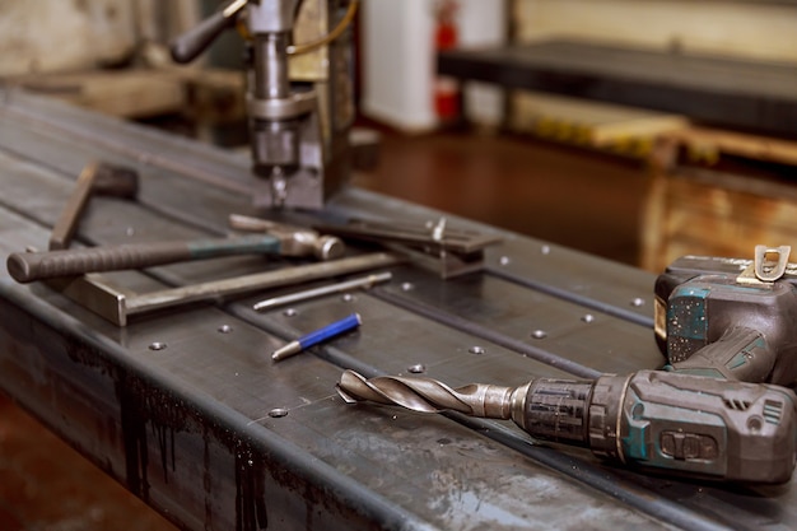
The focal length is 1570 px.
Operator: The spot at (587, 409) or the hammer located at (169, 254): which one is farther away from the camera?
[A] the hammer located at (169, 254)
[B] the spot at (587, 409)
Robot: [A]
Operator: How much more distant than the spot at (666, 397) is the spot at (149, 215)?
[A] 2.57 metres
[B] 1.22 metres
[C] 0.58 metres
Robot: [C]
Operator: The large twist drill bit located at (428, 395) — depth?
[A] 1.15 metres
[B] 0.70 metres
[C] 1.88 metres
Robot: [A]
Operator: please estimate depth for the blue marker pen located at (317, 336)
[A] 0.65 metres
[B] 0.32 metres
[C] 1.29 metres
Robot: [C]
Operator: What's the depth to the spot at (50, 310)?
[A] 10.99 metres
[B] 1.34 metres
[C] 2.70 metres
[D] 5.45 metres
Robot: [B]
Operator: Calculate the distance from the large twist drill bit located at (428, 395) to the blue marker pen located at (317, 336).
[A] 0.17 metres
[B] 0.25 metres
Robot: [A]
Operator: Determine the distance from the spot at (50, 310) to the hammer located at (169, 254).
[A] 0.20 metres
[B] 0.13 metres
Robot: [B]
